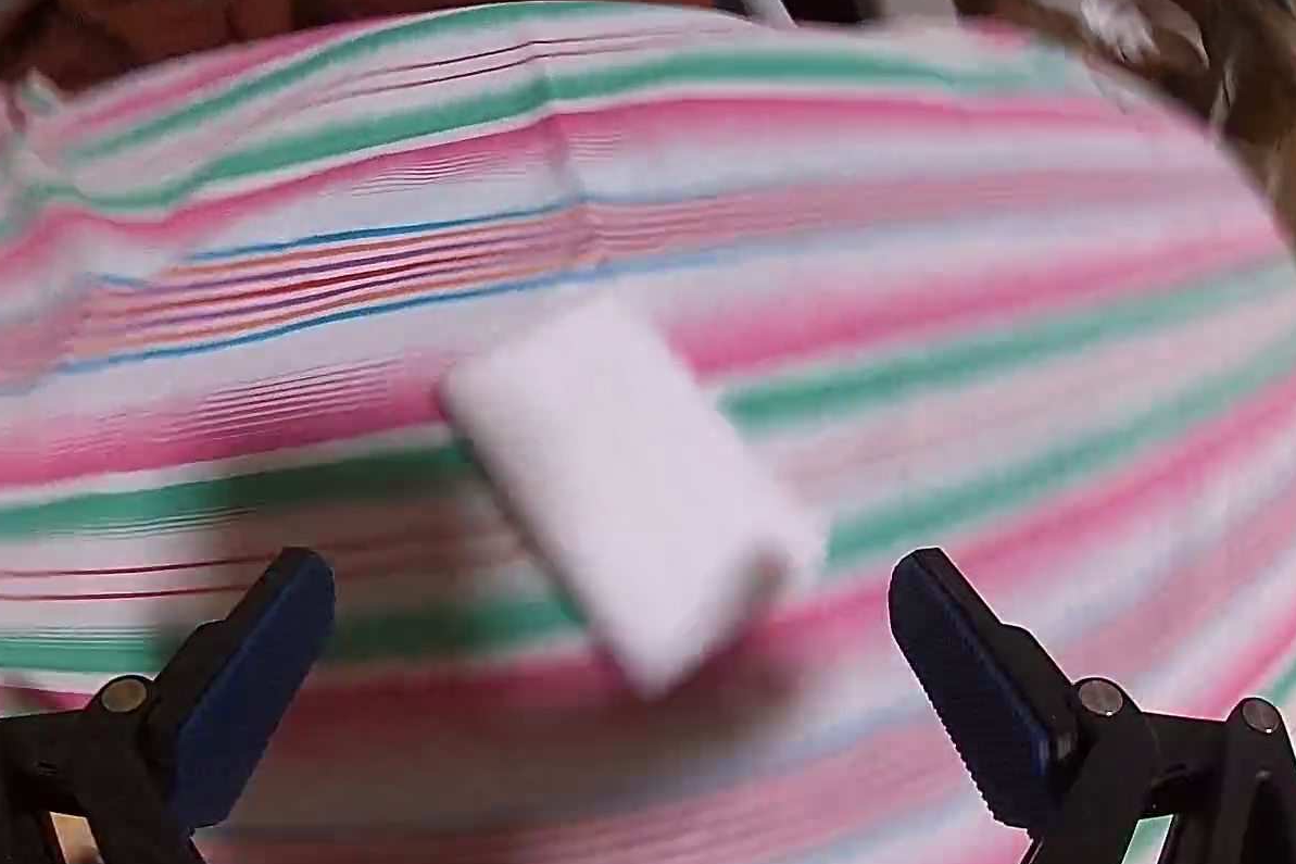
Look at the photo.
Query: In terms of depth, which comes first from the camera: the striped cloth at pixel [145, 341] or the white foam block at pixel [652, 508]?
Result: the white foam block
Query: From the striped cloth at pixel [145, 341], how far is the white foam block at pixel [652, 508]? A rough figure will do. Spell it out.
Result: seven inches
Query: Quick check: width of the white foam block at pixel [652, 508]? A rough figure will do. Spell it out.
Result: two inches
Query: Give me a length estimate for the white foam block at pixel [652, 508]. A rough figure will do. Spell it out.
Result: four inches
